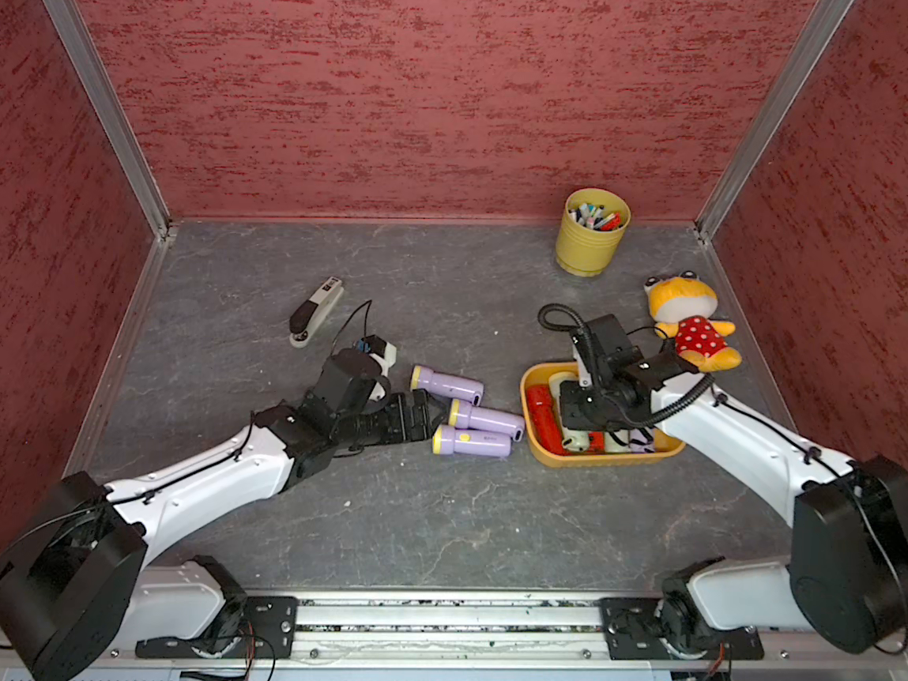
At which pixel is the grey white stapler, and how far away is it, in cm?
(327, 296), 105.9 cm
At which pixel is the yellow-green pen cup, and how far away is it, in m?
(593, 224), 1.056 m
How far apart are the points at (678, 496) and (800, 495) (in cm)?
47.3
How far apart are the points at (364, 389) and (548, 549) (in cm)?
39.6
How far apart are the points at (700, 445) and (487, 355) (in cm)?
49.2
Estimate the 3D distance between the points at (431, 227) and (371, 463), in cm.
53.1
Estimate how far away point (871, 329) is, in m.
0.838
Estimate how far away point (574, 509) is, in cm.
86.1
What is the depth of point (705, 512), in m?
0.859
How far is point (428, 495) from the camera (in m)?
0.871
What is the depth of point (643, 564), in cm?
81.4
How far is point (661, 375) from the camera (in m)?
0.624
